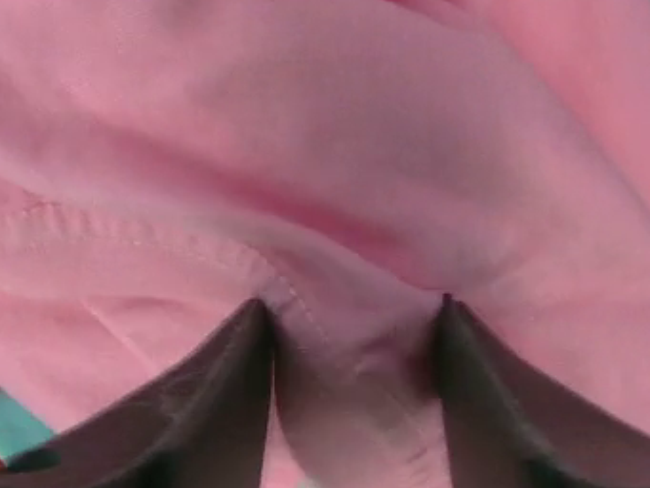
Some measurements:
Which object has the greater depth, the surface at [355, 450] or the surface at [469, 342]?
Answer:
The surface at [355, 450].
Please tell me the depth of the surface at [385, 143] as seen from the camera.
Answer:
Around 12.9 centimetres.
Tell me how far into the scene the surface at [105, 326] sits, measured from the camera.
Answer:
Around 15.2 centimetres.
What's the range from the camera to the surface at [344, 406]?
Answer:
Around 13.7 centimetres.
